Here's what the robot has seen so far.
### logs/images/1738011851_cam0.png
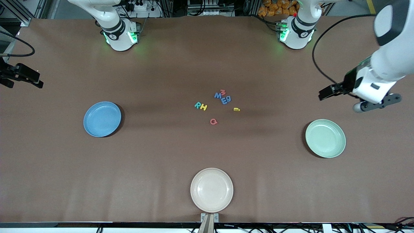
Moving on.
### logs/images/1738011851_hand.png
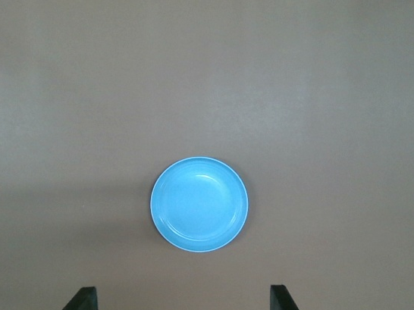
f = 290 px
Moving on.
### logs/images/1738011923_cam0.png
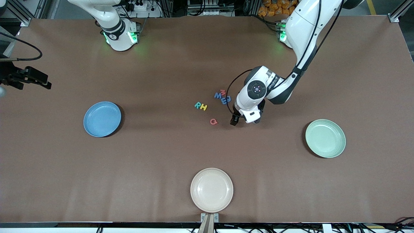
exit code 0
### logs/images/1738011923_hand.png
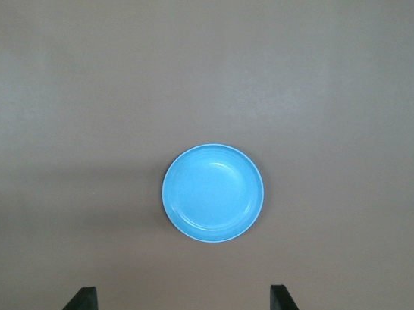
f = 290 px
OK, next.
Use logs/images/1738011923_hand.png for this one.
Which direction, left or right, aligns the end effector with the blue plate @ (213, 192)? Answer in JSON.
{"estimate": "right"}
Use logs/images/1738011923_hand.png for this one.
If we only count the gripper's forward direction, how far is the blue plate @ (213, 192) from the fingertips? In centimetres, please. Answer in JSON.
{"estimate_cm": 42.7}
